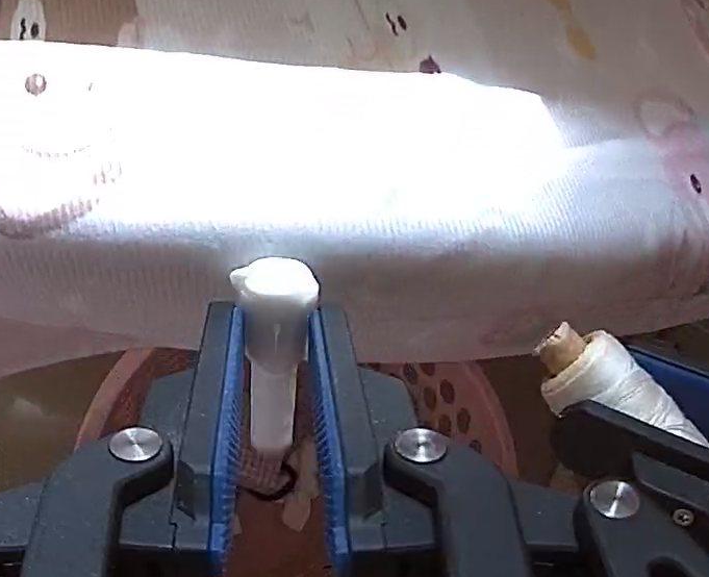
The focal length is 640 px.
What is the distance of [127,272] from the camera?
0.12 metres

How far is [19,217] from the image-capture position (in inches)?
4.30

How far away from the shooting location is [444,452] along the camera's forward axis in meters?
0.09

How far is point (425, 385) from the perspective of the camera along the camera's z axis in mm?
414

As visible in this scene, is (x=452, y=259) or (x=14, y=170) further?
(x=452, y=259)

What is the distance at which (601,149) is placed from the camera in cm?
17.2

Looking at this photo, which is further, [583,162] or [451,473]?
[583,162]

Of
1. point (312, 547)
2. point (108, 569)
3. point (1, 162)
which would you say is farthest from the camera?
point (312, 547)

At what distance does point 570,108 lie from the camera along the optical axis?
0.568 ft

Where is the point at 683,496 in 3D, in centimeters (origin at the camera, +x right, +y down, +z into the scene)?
(7.0, 4.7, 11.9)

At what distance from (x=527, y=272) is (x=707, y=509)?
73mm

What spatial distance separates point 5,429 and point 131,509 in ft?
1.52

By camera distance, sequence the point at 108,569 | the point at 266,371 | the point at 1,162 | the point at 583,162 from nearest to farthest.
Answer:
the point at 108,569 < the point at 1,162 < the point at 266,371 < the point at 583,162

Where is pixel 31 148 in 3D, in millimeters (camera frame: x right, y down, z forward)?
(-64, -26, 113)

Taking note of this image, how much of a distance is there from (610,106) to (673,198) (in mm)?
34

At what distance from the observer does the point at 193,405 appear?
0.306 ft

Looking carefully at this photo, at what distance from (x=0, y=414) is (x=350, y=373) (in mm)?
464

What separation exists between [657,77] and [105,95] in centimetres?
17.8

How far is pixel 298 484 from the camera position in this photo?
0.53 meters

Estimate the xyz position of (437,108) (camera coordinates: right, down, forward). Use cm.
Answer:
(2.1, -4.4, 15.3)

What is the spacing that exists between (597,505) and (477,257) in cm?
8.0

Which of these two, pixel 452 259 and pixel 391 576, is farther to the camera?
pixel 452 259

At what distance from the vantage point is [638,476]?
12.6 centimetres
